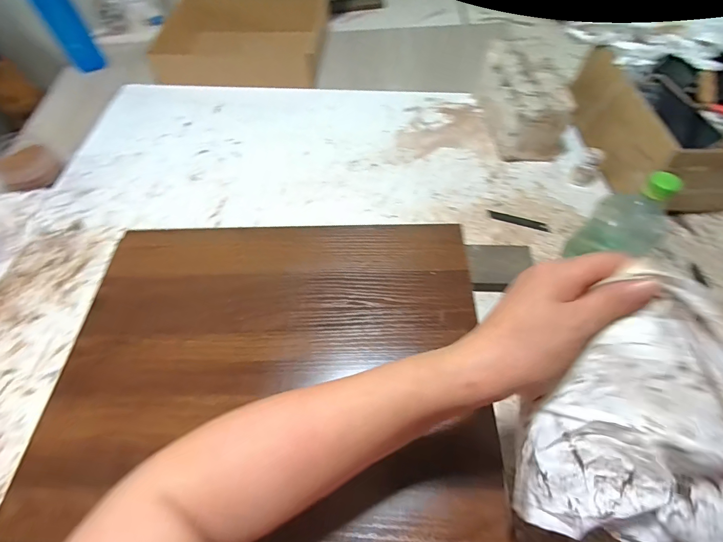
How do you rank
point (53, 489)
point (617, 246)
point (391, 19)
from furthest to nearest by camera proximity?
point (391, 19) > point (617, 246) > point (53, 489)

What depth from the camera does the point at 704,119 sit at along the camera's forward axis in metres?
0.599

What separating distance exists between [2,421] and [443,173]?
74.7 cm

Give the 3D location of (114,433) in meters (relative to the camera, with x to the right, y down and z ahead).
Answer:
(-0.229, 0.151, 0.357)

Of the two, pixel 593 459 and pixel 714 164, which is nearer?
pixel 593 459

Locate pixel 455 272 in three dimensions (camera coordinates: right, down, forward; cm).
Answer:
(10.7, 0.2, 43.5)

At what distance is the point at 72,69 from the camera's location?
0.945 m

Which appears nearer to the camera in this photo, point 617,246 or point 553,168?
point 617,246

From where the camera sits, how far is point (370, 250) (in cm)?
45.9

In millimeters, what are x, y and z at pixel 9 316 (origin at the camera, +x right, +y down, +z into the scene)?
(-529, 69, 579)

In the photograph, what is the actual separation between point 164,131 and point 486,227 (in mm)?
674

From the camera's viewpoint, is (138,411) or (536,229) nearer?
(138,411)

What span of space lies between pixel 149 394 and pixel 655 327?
0.417 m

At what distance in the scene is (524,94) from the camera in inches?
26.20

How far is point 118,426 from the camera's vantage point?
14.19 inches

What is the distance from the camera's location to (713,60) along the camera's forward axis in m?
0.596

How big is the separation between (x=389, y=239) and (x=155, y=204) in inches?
18.41

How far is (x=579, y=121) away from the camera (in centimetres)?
73.1

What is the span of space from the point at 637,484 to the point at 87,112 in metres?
1.115

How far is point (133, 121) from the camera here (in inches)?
31.93

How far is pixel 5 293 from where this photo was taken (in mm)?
602

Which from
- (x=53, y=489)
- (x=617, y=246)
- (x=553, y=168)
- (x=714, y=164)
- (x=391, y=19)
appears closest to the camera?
(x=53, y=489)

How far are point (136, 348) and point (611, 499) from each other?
421 mm
